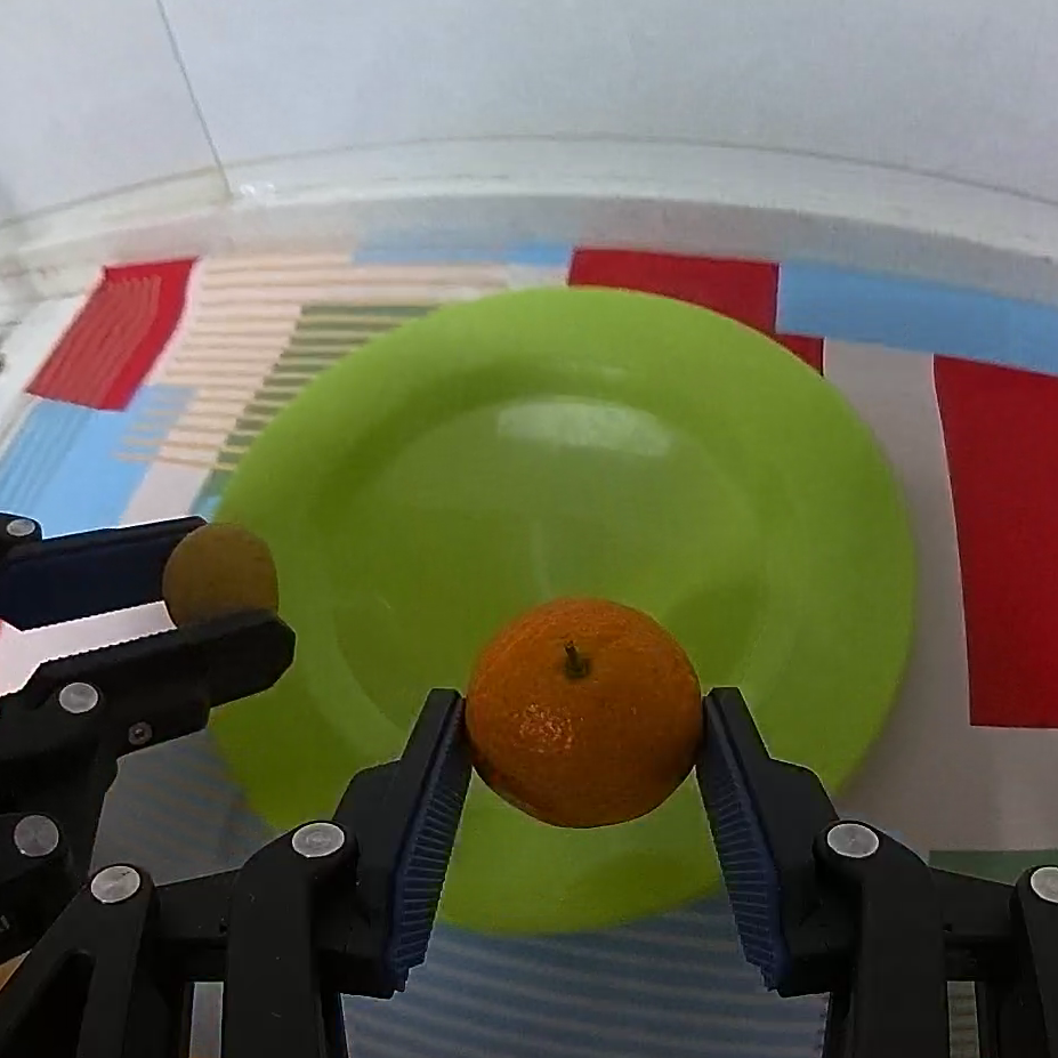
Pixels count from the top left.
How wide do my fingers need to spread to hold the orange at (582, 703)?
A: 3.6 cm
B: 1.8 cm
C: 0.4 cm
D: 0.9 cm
A
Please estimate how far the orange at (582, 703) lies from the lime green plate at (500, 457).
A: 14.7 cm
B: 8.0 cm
A
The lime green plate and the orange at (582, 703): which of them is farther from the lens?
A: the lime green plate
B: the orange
A
